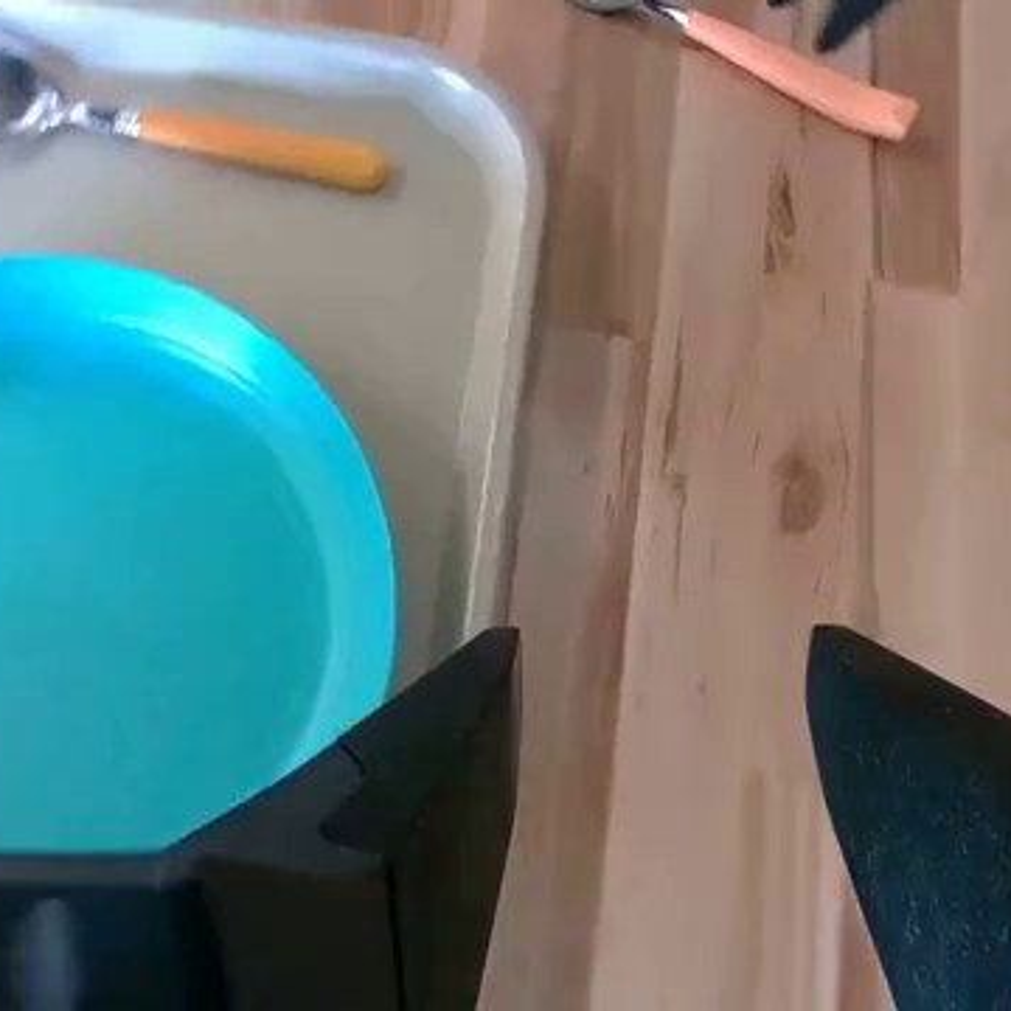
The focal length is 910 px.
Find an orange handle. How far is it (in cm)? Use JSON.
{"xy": [321, 158], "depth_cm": 36.5}
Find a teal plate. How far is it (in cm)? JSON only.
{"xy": [40, 551], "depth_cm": 31.8}
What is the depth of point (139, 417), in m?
0.33
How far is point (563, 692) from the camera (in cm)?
33.6
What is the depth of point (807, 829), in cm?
33.5
